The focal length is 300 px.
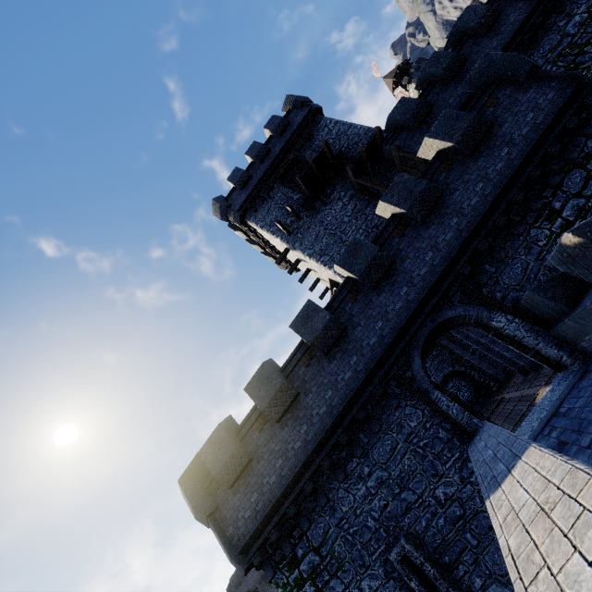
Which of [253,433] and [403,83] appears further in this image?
[403,83]

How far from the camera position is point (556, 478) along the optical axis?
239cm

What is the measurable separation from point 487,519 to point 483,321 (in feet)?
18.4

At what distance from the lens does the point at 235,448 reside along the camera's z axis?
10.9 meters

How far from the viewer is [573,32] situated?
13.9 metres

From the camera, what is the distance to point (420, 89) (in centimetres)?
1697

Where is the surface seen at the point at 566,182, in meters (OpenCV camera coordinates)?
(8.81, -3.69, 9.64)

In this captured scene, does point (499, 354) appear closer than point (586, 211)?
No

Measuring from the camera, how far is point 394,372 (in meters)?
10.2

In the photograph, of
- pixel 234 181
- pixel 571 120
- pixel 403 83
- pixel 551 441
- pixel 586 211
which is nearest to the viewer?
pixel 551 441

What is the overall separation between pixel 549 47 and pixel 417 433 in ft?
62.1

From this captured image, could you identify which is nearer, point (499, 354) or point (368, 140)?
point (499, 354)

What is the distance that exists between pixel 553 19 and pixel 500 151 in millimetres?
10936

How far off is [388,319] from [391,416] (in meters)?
3.21

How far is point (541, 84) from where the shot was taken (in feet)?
34.5

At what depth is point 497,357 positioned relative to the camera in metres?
16.5

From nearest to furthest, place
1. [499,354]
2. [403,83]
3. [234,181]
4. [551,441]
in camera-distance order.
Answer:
1. [551,441]
2. [499,354]
3. [234,181]
4. [403,83]

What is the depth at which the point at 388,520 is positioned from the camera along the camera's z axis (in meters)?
8.93

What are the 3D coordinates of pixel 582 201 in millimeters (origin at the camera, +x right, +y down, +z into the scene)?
(8977, -2973, 9281)

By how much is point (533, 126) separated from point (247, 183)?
17.8m

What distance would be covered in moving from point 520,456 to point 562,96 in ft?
41.3

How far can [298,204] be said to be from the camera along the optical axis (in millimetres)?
20641

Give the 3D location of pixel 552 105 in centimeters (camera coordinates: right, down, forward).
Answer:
(878, -650, 1012)
